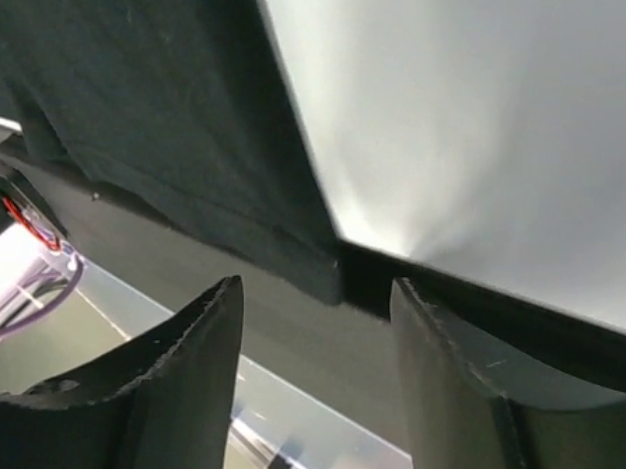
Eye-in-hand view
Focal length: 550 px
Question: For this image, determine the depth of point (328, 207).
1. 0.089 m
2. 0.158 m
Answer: 2.

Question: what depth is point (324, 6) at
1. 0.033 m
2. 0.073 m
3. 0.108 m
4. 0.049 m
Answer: 3.

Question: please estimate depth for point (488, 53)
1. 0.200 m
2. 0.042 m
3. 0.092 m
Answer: 3.

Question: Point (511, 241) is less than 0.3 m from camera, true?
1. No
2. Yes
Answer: 2.

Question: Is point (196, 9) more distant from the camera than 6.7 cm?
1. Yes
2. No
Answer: 1.

